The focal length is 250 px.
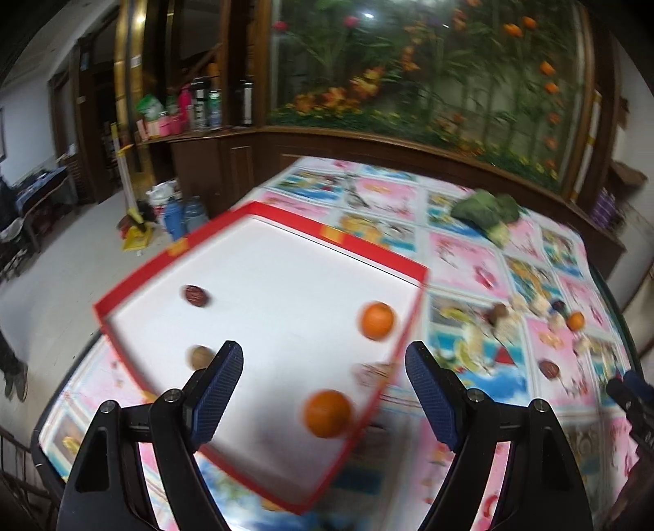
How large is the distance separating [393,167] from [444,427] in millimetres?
1238

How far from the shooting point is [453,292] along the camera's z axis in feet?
0.89

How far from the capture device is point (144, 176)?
4.961 feet

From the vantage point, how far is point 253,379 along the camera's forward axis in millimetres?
175

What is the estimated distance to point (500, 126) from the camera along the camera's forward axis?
0.87m

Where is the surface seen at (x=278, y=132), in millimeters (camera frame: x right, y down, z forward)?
(-235, -751, 1144)

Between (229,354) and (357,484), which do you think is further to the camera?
(357,484)

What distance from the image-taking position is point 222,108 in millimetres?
1126

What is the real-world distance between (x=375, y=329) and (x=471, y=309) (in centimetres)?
13.5

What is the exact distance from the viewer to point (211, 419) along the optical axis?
0.07 meters

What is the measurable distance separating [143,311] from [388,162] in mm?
1185

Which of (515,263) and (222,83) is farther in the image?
(222,83)

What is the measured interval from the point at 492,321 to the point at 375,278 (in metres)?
0.14

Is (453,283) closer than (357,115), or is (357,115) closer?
(453,283)

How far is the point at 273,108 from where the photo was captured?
45.20 inches

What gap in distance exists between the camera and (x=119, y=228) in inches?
63.62

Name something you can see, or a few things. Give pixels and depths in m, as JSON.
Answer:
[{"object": "red-rimmed tray", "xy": [261, 213], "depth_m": 0.338}, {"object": "green leafy vegetable", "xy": [488, 213], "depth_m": 0.354}, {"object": "picture-patterned tablecloth", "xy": [469, 257], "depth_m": 0.327}, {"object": "brown round fruit", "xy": [199, 356], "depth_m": 0.163}, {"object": "dark red date", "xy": [195, 294], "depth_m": 0.211}]

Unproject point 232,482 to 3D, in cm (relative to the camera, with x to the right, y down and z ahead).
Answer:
(-6.1, 13.7, 11.8)
